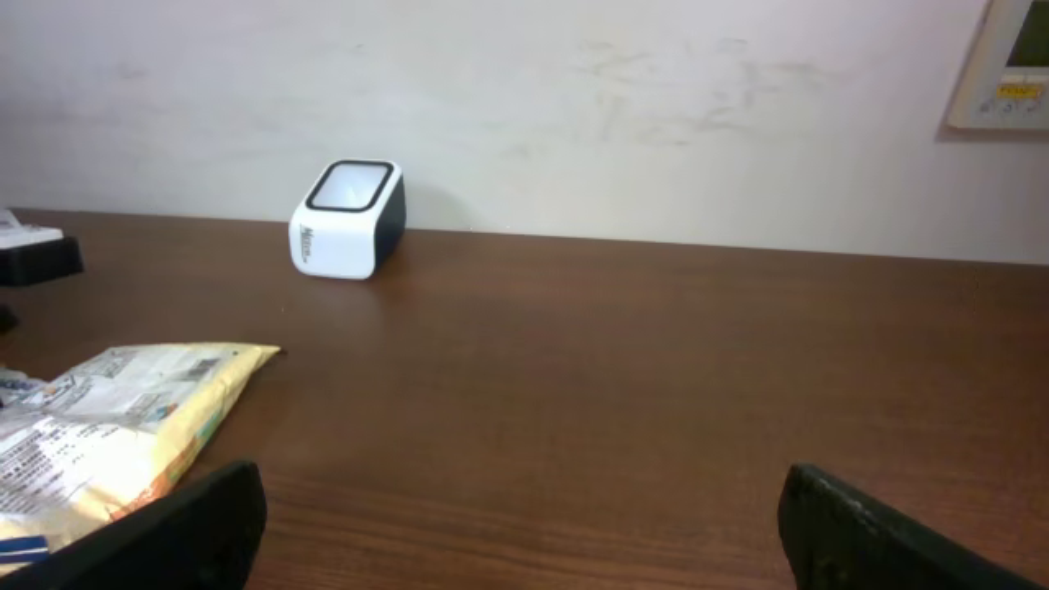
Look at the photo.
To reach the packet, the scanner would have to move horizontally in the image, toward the left.
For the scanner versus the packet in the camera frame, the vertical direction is up.
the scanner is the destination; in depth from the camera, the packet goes farther
